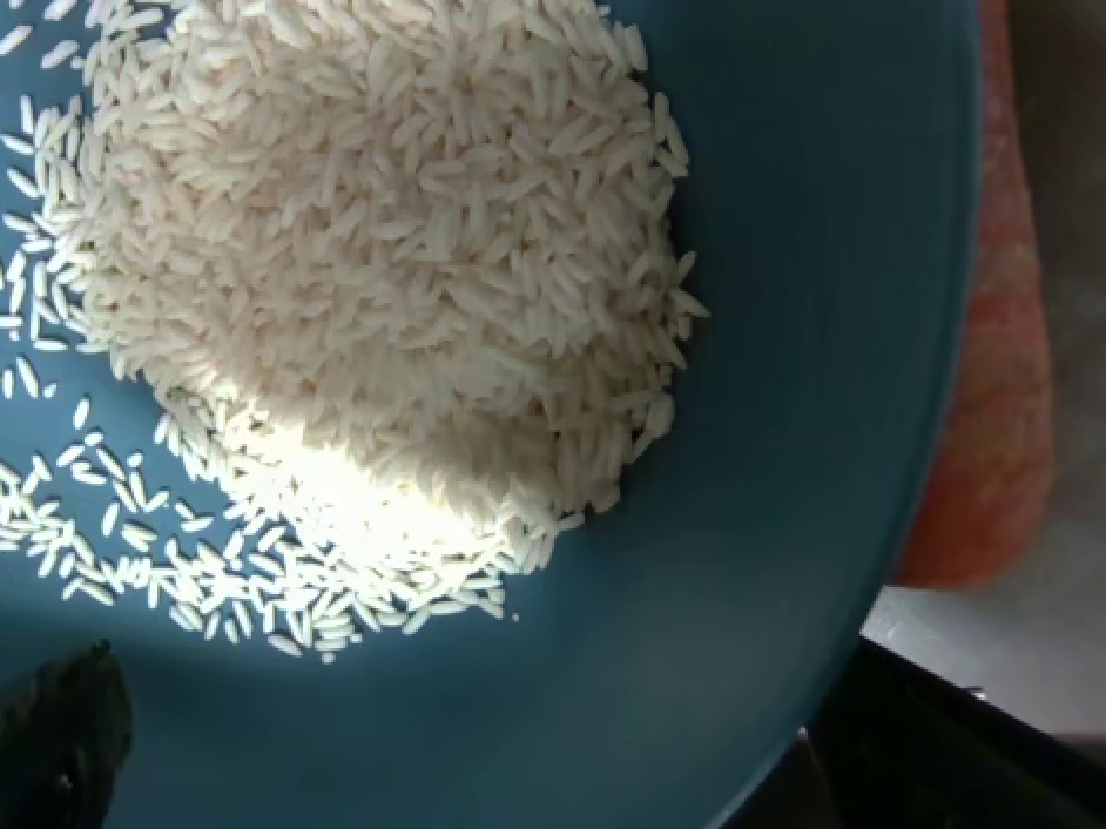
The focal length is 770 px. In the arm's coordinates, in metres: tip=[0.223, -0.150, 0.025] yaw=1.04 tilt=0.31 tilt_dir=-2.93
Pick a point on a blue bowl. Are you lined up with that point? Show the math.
Blue bowl: at (607, 712)
Where the gripper would land: (492, 576)
Gap right in the image ≈ 0.019 m
Gap up in the image ≈ -0.006 m
Image right, in the arm's axes = (cos(yaw), sin(yaw)) = (cos(1.04), sin(1.04)) = (0.506, 0.862)
Image up, in the arm's axes = (-sin(yaw), cos(yaw)) = (-0.862, 0.506)
Move = gap right × image right + gap up × image up = 0.019 × (0.506, 0.862) + (-0.006) × (-0.862, 0.506) = (0.015, 0.013) m
Target = tip + move = (0.223, -0.150) + (0.015, 0.013) = (0.238, -0.137) m
Distance to move = √(0.015² + 0.013²) = 0.01985 m
Lined up (within 0.02 m)? 0.01985 < 0.02, so yes
